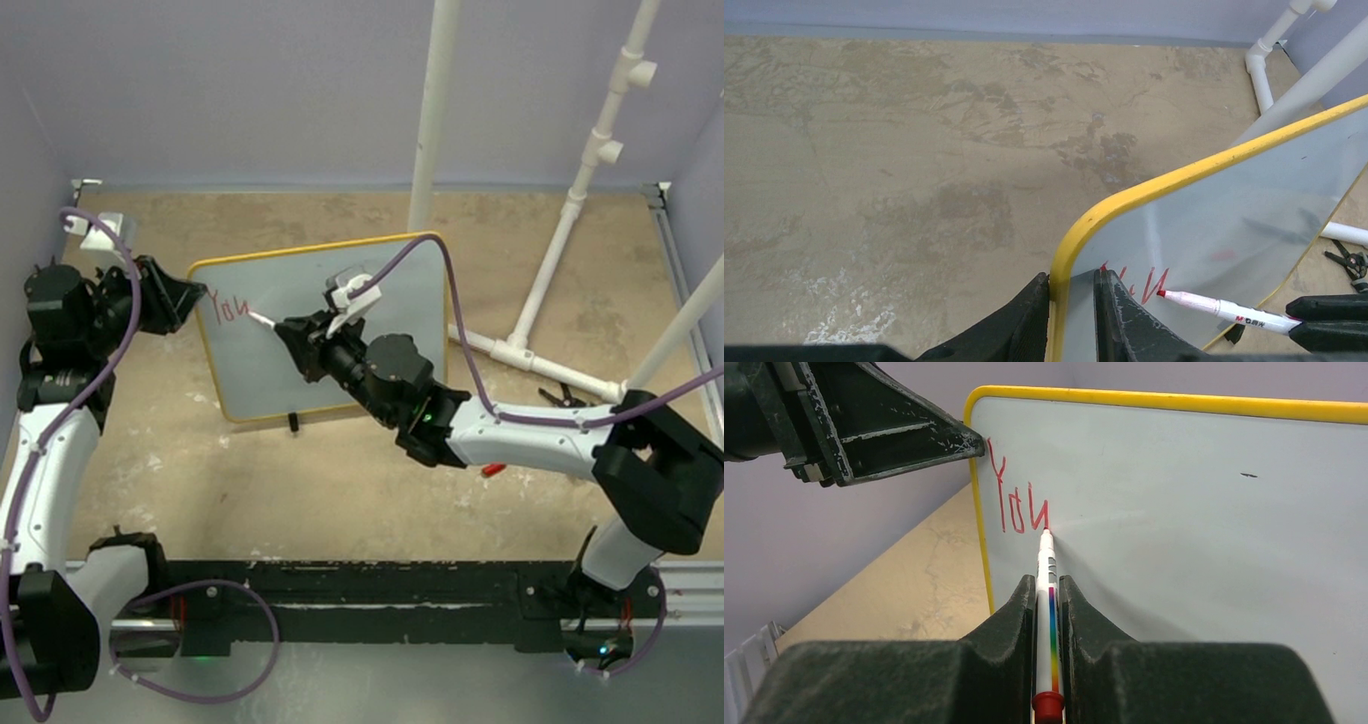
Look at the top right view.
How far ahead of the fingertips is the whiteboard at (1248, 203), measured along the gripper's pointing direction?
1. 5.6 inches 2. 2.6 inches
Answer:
2.
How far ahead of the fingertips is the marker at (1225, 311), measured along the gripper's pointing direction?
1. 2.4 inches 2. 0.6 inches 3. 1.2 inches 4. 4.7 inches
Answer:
2.
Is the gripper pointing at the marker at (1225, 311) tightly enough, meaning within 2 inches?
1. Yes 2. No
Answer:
2.
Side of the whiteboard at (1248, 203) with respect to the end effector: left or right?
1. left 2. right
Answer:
2.
